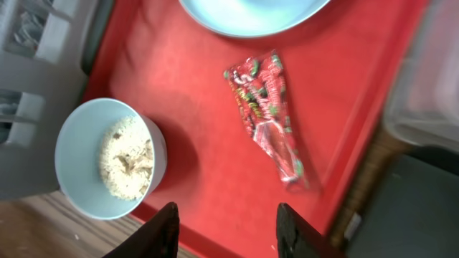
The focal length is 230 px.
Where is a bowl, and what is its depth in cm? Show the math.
Position in the image: (91, 119)
Edge pixels: (67, 196), (146, 117)
Span in the image = sqrt((146 - 67)^2 + (196 - 117)^2) = 112 px
Real span: about 11.6 cm
Distance = focal length * real span / span in the image = 230 * 11.6 / 112 = 23.8 cm
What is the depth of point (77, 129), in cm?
24.8
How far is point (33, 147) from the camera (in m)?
0.255
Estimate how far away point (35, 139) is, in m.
0.253
